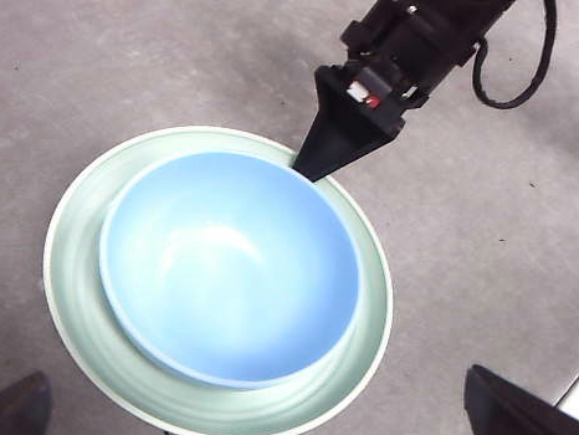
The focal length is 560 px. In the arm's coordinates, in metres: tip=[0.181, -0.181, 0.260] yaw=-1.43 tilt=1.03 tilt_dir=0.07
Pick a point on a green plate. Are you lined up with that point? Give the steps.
Green plate: at (219, 415)
Spot straight below the gripper: below the image
Offset right in the image: about -0.003 m
Offset up in the image: about 0.060 m
Image right, in the arm's axes = (cos(yaw), sin(yaw)) = (cos(-1.43), sin(-1.43)) = (0.140, -0.990)
Image up, in the arm's axes = (-sin(yaw), cos(yaw)) = (0.990, 0.140)
Move = offset right * image right + offset up * image up = -0.003 * (0.140, -0.990) + 0.060 * (0.990, 0.140) = (0.059, 0.011) m
Goal = tip + move = (0.181, -0.181) + (0.059, 0.011) = (0.240, -0.170) m
Distance to move = sqrt(0.059^2 + 0.011^2) = 0.060 m
Lined up (within 0.02 m)? 0.060 >= 0.02, so no
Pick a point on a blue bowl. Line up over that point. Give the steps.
Blue bowl: at (230, 261)
Spot straight below the gripper: below the image
Offset right in the image: about 0.001 m
Offset up in the image: about 0.162 m
Image right, in the arm's axes = (cos(yaw), sin(yaw)) = (cos(-1.43), sin(-1.43)) = (0.140, -0.990)
Image up, in the arm's axes = (-sin(yaw), cos(yaw)) = (0.990, 0.140)
Move = offset right * image right + offset up * image up = 0.001 * (0.140, -0.990) + 0.162 * (0.990, 0.140) = (0.161, 0.022) m
Goal = tip + move = (0.181, -0.181) + (0.161, 0.022) = (0.342, -0.159) m
Distance to move = sqrt(0.161^2 + 0.022^2) = 0.162 m
Already lined up (within 0.02 m)? 0.162 >= 0.02, so no
